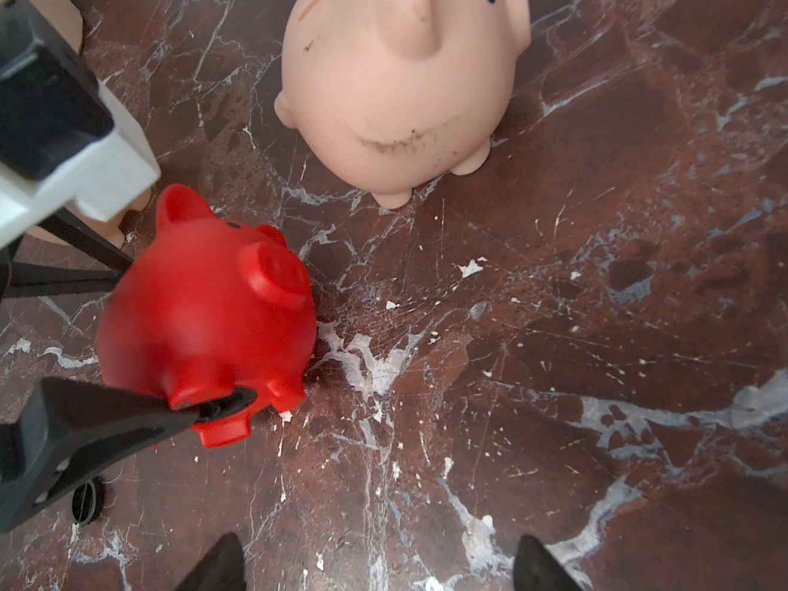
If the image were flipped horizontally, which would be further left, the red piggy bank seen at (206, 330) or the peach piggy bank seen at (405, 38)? the peach piggy bank
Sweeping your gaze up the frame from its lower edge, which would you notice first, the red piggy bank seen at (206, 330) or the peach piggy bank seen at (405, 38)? the red piggy bank
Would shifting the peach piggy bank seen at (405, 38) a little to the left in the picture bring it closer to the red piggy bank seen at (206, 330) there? yes
